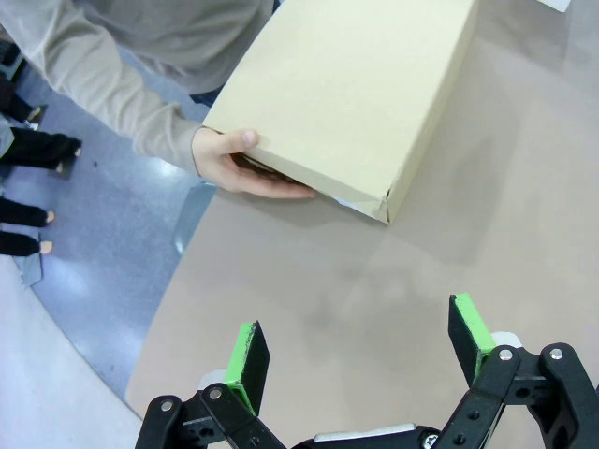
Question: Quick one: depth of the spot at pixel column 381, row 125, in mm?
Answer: Around 296 mm.

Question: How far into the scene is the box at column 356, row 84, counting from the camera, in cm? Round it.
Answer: That's 31 cm.

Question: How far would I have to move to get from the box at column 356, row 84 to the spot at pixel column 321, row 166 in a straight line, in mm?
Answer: Somewhere around 91 mm.

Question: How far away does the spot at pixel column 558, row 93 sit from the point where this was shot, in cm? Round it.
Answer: I'd say 36 cm.

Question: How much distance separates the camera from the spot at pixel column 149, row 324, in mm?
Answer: About 1539 mm.

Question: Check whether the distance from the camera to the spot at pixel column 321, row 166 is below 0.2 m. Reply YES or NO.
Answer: NO

